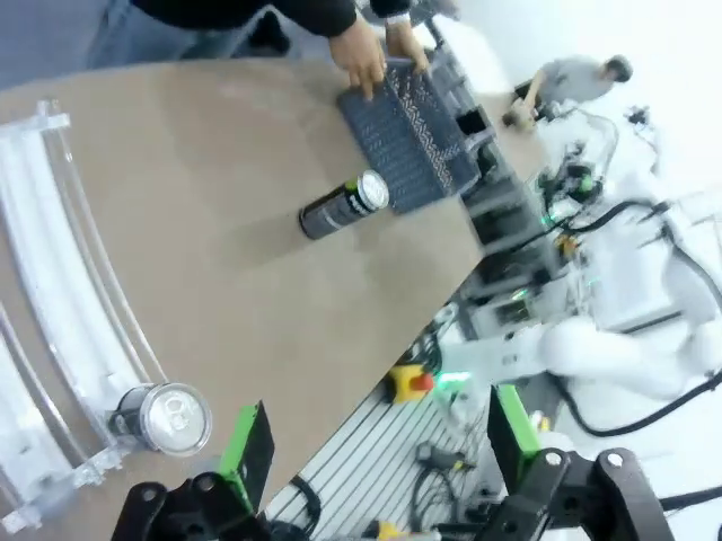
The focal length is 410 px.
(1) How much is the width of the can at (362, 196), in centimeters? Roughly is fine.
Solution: The can at (362, 196): about 5 cm.
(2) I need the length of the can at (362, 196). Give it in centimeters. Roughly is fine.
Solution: About 14 cm, I think.
